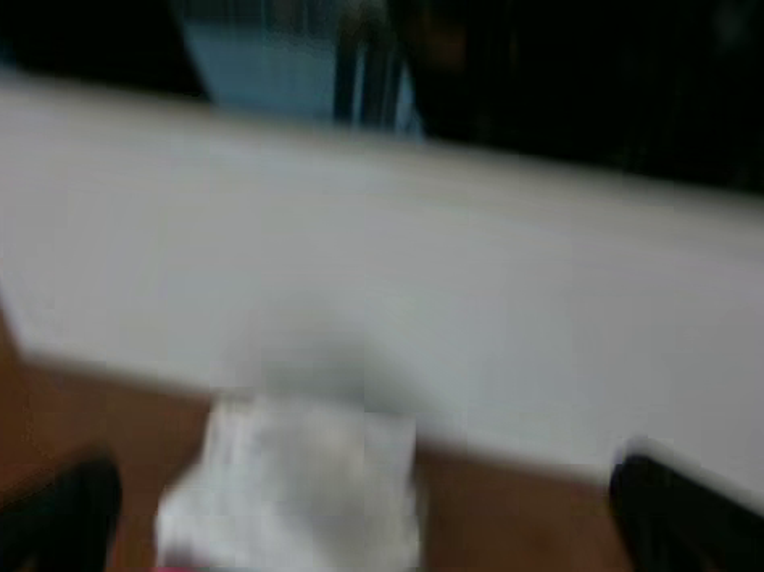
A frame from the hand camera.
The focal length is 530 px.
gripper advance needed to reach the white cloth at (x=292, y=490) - 276 mm
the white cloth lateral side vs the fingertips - left
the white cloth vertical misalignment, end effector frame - 301 mm down
